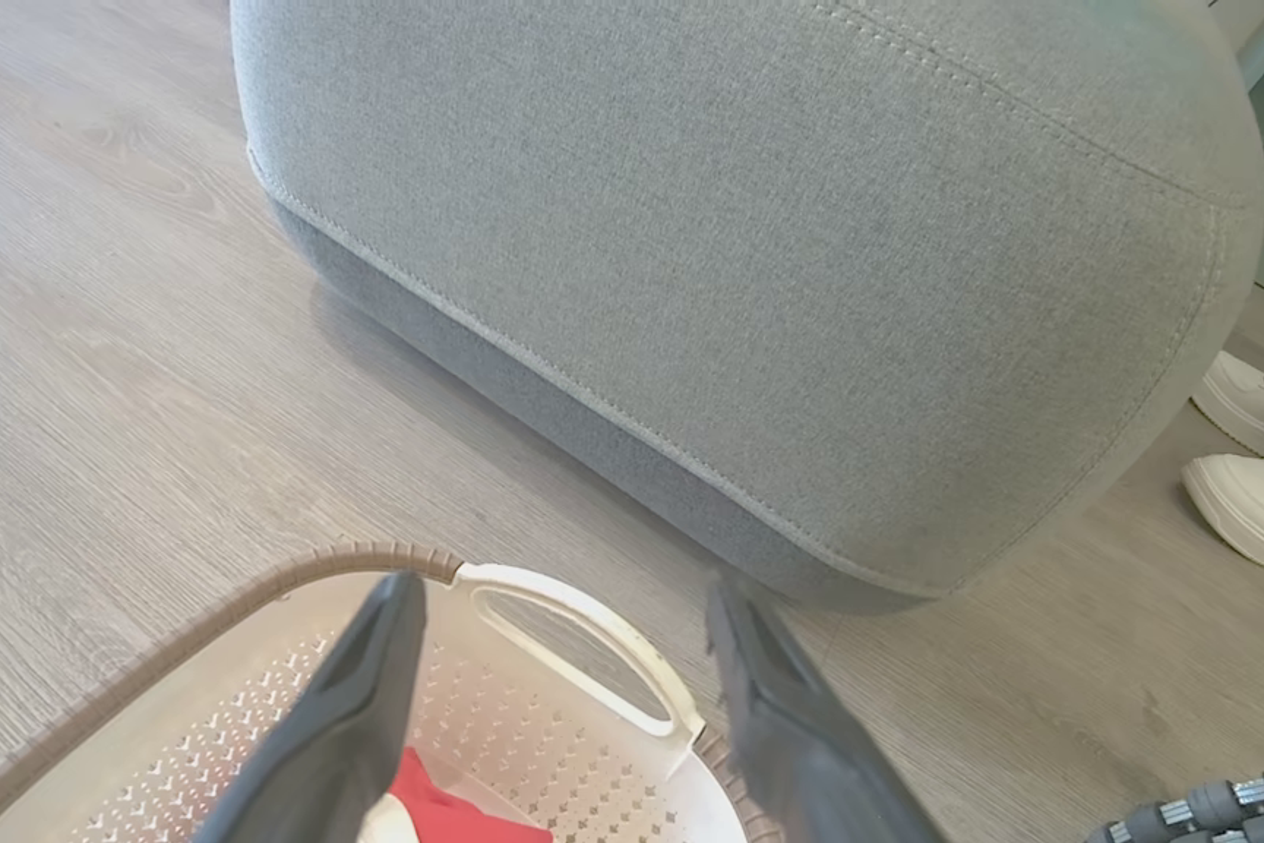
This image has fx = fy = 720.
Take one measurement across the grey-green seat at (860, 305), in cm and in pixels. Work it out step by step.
Real size ≈ 50.4 cm
Endpoints: (356, 305), (1239, 305)
Size in the image = 1239 - 356 = 883 px
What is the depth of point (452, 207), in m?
0.407
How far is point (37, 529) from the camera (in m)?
0.417
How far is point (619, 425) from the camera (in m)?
0.433
